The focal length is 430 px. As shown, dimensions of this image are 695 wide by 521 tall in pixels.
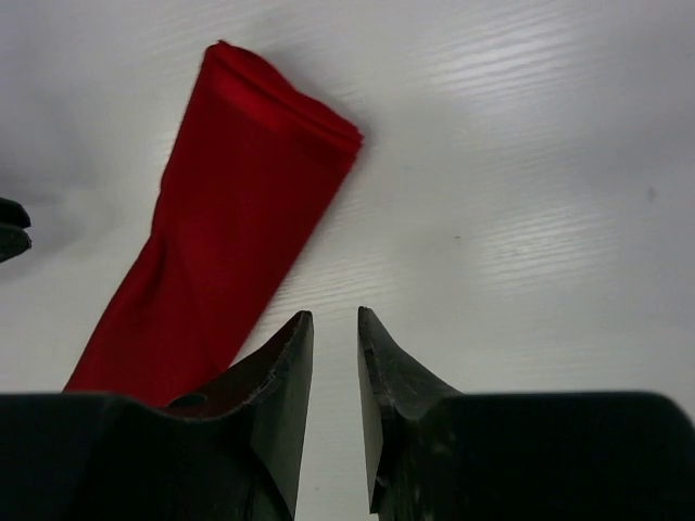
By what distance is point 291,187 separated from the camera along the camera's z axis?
21.1cm

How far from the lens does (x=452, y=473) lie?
0.039 m

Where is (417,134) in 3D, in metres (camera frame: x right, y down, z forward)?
(0.033, -0.063, 0.209)

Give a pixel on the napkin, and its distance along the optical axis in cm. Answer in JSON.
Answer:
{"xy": [234, 206], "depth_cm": 21.7}

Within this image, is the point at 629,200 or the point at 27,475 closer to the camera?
the point at 27,475

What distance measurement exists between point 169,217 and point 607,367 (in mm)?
250

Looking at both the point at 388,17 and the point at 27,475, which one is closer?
the point at 27,475

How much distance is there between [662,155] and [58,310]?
35.7 centimetres

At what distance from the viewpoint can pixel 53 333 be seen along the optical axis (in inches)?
11.33

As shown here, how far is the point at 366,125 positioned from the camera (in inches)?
8.33

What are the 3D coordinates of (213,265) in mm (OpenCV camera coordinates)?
(-74, 1, 231)

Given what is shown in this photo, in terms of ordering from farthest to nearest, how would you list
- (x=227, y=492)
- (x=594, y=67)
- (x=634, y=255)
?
(x=634, y=255)
(x=594, y=67)
(x=227, y=492)

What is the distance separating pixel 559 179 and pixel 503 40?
0.069 m

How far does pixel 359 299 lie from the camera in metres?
0.243

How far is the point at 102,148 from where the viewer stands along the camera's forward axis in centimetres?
23.7

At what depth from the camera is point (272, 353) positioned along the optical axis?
0.102m

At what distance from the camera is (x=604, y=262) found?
0.706 ft

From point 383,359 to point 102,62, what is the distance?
0.224 m
